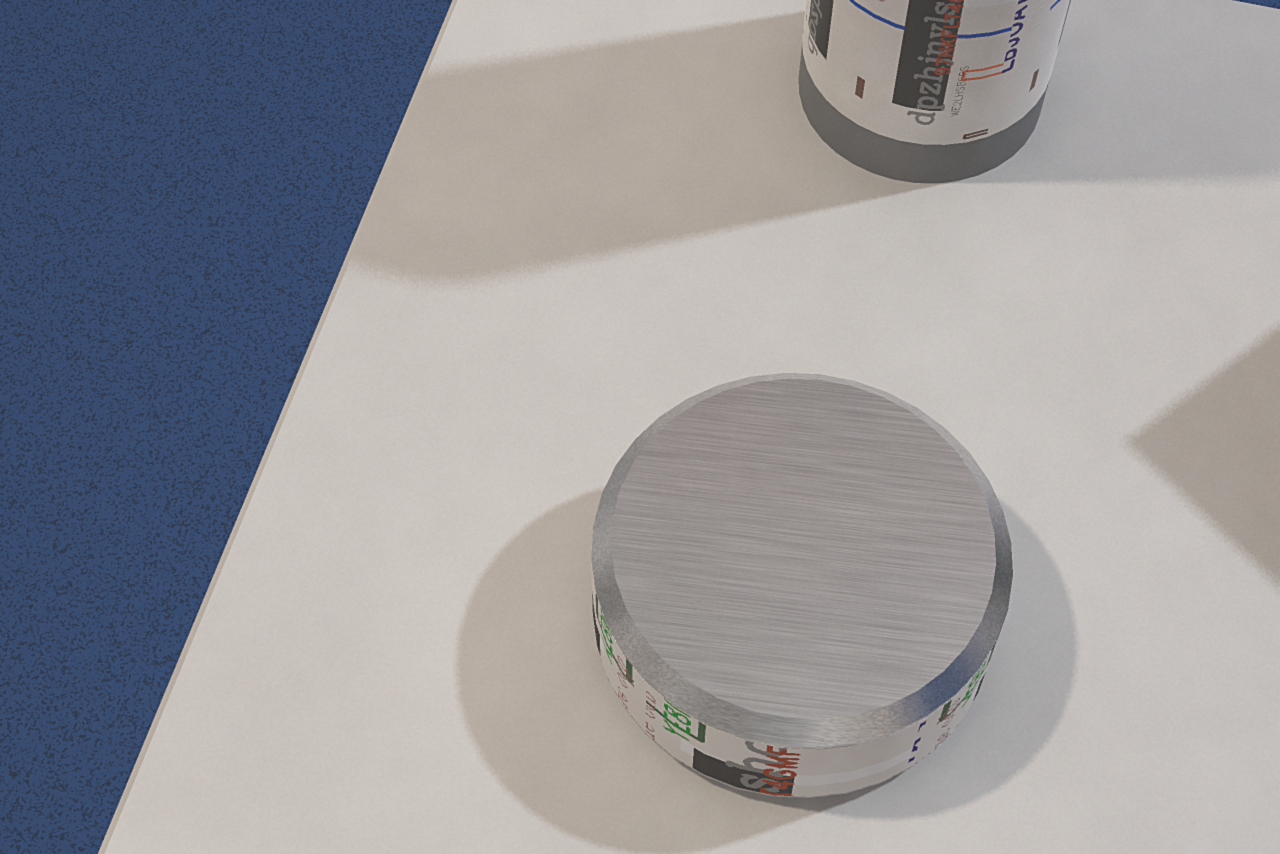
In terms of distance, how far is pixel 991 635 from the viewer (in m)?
0.40

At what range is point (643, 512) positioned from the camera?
408 millimetres

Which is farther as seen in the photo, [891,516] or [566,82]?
[566,82]

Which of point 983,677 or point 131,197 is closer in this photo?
point 983,677

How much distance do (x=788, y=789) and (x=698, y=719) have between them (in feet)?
0.10

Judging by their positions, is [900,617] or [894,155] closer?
[900,617]

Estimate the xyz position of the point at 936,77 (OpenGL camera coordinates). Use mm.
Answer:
(68, 80, -462)

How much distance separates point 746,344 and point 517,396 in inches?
2.16

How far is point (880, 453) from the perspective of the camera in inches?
16.34

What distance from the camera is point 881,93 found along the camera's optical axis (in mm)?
472

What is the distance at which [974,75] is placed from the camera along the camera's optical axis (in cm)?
46.2

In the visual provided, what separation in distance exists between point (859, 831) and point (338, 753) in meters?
0.11

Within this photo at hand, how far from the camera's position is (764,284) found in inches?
18.88

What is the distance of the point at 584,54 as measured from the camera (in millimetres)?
517

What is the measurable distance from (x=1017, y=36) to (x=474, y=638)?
0.594 feet

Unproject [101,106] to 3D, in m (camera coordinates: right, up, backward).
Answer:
(-0.429, 0.255, -1.610)

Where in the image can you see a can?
(798, 583)

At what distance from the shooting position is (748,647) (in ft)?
1.29
